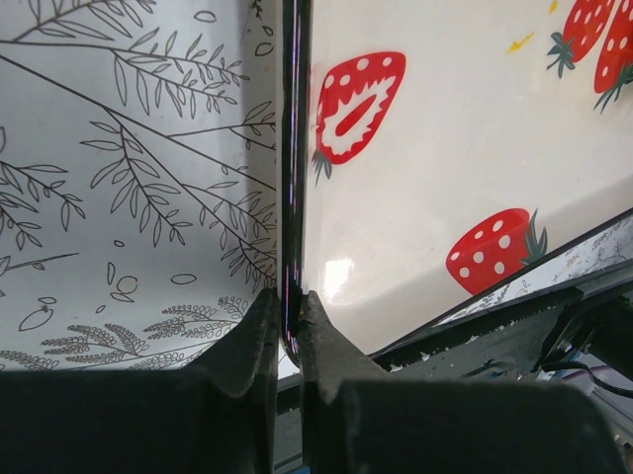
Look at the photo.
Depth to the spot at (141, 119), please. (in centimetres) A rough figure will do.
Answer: about 10 cm
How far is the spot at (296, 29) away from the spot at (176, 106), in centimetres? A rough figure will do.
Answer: about 4 cm
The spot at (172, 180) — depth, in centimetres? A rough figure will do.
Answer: about 11 cm
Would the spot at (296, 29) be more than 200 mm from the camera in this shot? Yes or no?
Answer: no
